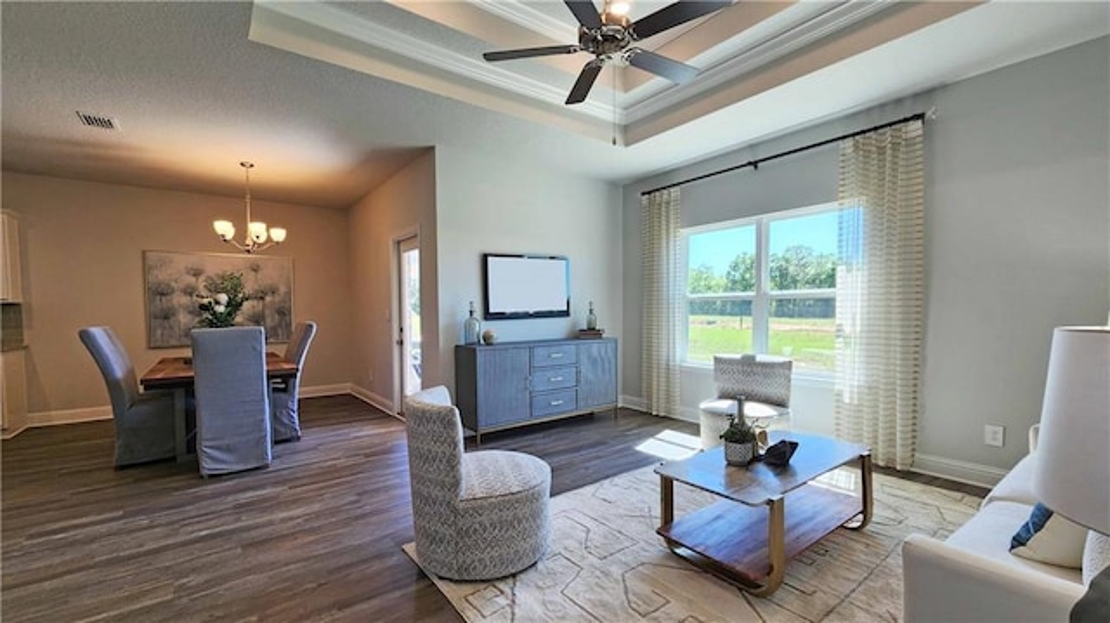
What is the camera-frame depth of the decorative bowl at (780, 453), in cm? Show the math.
Edges: (763, 453), (795, 453)
Physical size parallel to the image plane: about 16.1 cm
Size in pixels = 795 - 763 = 32 px
Focal length: about 460 px
Depth = focal length * physical size / size in pixels = 460 * 16.1 / 32 = 231.4 cm
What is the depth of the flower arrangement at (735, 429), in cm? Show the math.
Edges: (719, 436), (756, 436)
Physical size parallel to the image plane: about 18.9 cm
Size in pixels = 756 - 719 = 37 px
Depth = focal length * physical size / size in pixels = 460 * 18.9 / 37 = 235.0 cm
